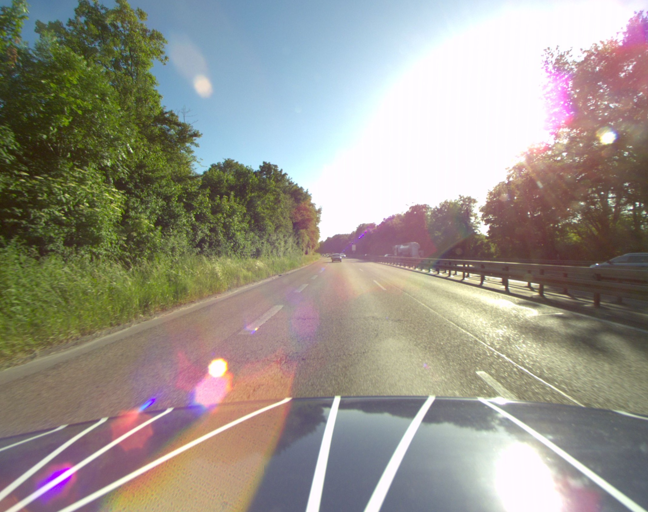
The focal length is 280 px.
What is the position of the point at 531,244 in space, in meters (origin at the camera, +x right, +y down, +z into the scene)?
(25.72, -1.41, 33.04)

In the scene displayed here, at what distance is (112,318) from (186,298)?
262 centimetres

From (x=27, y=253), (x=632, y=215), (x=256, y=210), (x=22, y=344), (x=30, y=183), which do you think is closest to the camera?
(x=22, y=344)

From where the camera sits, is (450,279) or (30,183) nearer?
(30,183)

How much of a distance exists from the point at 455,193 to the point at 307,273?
4183cm

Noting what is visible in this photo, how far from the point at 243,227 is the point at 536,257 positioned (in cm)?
3228

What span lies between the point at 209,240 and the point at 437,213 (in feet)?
170

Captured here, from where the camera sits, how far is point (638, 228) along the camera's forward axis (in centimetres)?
2457

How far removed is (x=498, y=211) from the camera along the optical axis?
38.7m

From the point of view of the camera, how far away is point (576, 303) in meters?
8.20

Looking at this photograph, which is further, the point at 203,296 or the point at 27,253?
the point at 203,296

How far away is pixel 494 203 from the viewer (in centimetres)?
3983

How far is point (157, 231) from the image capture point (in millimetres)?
11563

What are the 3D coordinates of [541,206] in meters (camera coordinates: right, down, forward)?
(22.91, -5.23, 28.17)

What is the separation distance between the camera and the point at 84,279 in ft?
23.2

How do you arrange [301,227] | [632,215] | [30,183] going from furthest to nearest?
[301,227]
[632,215]
[30,183]

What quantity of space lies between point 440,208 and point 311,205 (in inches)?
1074

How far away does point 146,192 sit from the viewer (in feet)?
41.1

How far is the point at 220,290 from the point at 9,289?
659 centimetres

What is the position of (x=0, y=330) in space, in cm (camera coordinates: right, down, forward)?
(-522, 121, 480)

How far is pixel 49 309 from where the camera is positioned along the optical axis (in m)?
5.59

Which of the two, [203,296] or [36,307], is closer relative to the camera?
[36,307]

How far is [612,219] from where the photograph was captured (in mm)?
30650
